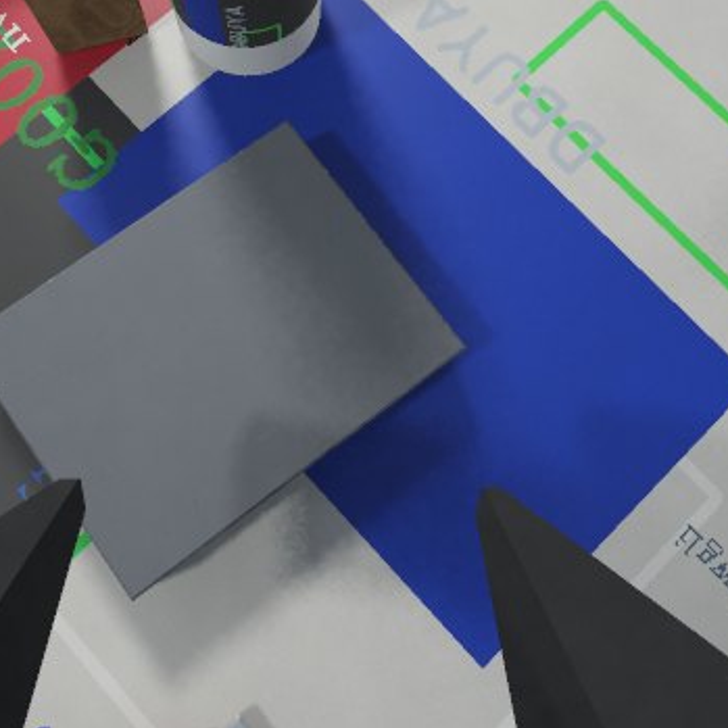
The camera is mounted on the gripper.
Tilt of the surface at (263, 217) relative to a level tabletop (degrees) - 0 degrees
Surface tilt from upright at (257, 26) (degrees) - 0 degrees
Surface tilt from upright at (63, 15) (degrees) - 0 degrees
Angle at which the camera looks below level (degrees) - 81 degrees
